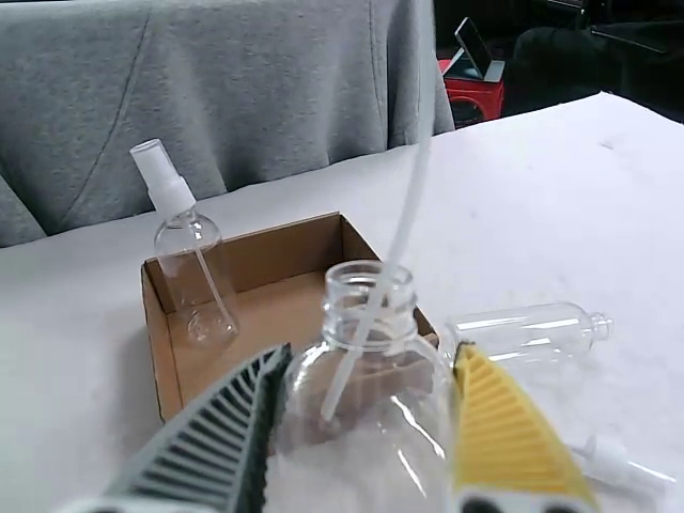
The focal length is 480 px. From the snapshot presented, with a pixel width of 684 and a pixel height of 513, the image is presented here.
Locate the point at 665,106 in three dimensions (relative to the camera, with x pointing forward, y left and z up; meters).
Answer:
(1.297, -0.862, 0.413)

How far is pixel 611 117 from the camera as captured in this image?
66.0 cm

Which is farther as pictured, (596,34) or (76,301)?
(596,34)

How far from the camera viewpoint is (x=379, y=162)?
1.981 feet

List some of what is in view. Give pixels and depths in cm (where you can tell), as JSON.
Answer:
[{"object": "open clear bottle", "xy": [369, 412]}, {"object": "grey cloth", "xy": [213, 87], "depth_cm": 51.5}, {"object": "cardboard box", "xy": [161, 353], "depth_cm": 35.5}]

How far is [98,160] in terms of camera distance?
0.510 metres

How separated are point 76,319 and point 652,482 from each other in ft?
1.459

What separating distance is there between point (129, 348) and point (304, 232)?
0.171 meters

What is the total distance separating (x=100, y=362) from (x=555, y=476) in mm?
383

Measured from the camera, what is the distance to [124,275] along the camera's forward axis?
47.3cm

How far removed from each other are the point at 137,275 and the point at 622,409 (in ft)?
1.382

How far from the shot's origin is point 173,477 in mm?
81

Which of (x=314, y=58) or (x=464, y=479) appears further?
(x=314, y=58)

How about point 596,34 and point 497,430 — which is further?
point 596,34

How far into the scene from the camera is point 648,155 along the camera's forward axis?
1.878 feet

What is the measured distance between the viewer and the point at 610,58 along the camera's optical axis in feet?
4.509

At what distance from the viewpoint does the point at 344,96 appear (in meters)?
0.569

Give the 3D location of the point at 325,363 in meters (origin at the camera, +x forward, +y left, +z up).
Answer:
(0.109, 0.004, -0.024)
